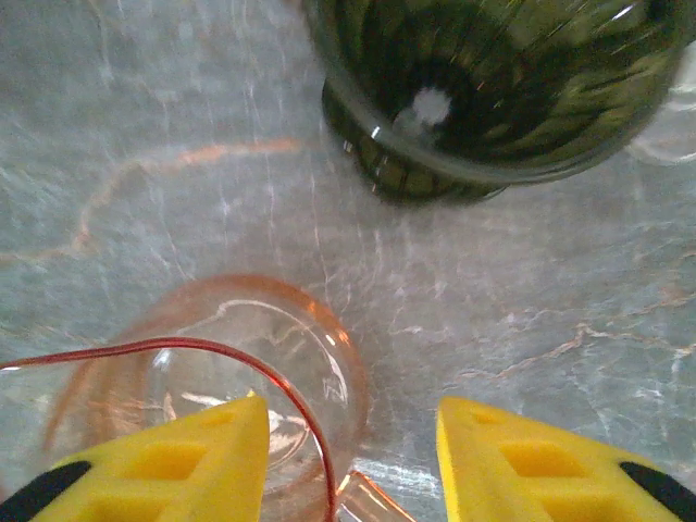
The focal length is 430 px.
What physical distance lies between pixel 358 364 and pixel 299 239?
6.1 centimetres

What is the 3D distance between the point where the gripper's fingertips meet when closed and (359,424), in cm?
10.0

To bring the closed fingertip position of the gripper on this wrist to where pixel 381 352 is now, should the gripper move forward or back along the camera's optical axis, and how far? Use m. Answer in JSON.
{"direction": "forward", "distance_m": 0.094}

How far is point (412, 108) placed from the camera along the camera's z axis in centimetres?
19.1

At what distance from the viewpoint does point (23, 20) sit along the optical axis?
185 millimetres

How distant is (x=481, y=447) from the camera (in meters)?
0.068

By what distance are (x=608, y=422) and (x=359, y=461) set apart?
115 mm

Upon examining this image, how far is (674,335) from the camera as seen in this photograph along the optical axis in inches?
7.69

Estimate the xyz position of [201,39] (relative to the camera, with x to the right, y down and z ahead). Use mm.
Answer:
(-68, -98, 189)

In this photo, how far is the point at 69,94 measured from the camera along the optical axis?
18.5 centimetres

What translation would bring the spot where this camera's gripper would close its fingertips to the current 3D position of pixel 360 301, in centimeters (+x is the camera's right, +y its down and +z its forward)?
(0.3, -1.6, 9.5)

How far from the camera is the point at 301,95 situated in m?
0.190

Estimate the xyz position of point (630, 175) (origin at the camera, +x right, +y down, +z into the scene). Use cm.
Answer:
(13.0, -3.8, 19.7)

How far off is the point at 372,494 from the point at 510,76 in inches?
7.10

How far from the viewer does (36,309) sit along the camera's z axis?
18.0 centimetres

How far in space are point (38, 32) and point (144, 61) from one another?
47 millimetres

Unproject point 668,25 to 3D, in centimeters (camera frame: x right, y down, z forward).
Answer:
(8.7, -6.4, 11.6)

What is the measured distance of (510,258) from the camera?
0.192 metres

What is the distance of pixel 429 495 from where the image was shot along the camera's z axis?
18.6cm

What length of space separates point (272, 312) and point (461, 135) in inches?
4.48

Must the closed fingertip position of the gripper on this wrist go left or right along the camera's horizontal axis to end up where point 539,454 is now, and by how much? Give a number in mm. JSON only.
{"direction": "right", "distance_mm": 31}

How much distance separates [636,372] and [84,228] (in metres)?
0.255
